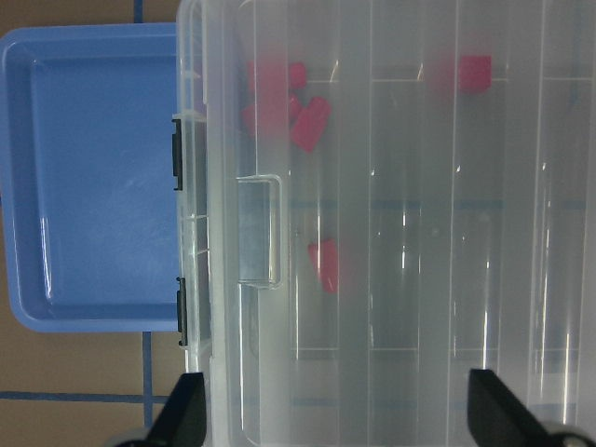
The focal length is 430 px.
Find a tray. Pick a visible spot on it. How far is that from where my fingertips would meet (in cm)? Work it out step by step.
Where the fingertips would meet: at (334, 380), depth: about 16.0 cm
Tray: at (94, 187), depth: about 49.3 cm
Ahead = object depth - fingertip depth = 49.3 - 16.0 = 33.3 cm
Right of the fingertips: about -24.8 cm
Down from the fingertips: about -10.0 cm
Distance = sqrt(ahead^2 + right^2 + down^2) = sqrt(33.3^2 + (-24.8)^2 + (-10.0)^2) = 42.7 cm
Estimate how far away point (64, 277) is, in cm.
50.4
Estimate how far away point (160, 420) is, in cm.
11.6
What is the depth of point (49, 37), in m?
0.453
